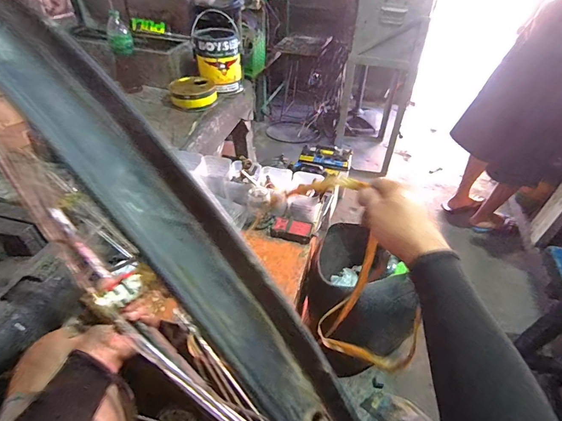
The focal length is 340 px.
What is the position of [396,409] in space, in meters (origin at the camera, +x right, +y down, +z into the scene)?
(0.349, 0.600, 0.990)

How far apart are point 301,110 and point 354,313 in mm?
1665

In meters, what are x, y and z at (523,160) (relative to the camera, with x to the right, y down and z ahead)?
(1.018, -0.210, 1.336)

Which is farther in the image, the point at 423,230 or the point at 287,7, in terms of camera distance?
the point at 287,7

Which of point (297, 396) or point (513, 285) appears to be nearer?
point (297, 396)

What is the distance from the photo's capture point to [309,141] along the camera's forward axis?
2219 millimetres

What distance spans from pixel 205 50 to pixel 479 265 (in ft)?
4.816

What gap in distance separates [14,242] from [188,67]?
3.301 ft

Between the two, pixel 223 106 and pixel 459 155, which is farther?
pixel 459 155

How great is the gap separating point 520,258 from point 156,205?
1.731m

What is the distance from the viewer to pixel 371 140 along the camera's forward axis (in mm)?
2216

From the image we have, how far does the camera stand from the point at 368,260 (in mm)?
492

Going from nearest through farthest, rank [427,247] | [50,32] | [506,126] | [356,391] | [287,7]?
1. [50,32]
2. [427,247]
3. [356,391]
4. [506,126]
5. [287,7]

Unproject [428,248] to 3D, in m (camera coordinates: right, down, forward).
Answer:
(0.159, 0.041, 0.351)

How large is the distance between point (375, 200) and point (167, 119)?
1.022m

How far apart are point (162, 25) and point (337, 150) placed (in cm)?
94.2

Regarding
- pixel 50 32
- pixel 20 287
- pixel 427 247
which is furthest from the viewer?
pixel 20 287

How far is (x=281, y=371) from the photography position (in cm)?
13.1

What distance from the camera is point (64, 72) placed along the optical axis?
12.7 cm

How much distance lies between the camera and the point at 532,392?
28.6cm

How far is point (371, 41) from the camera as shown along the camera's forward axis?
1.466 m

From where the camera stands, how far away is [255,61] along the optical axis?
1852 mm

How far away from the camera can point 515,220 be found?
5.211 ft
